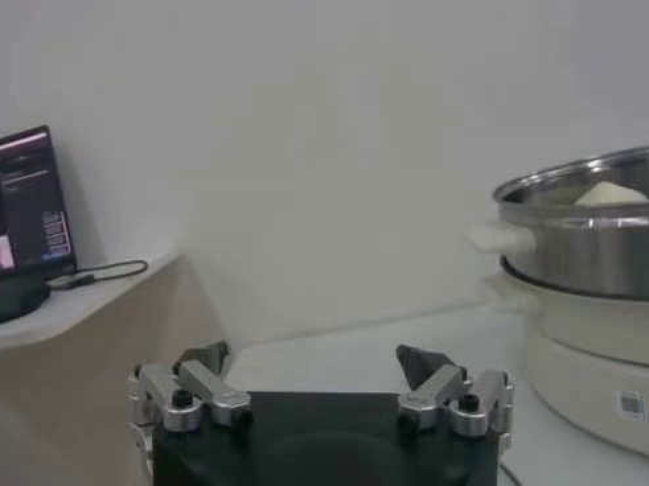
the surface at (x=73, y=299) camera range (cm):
53.3
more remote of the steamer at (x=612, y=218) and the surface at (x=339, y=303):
surface at (x=339, y=303)
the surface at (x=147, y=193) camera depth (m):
0.746
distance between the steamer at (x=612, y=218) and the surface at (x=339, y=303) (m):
0.478
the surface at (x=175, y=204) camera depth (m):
0.745
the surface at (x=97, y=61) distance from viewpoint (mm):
708
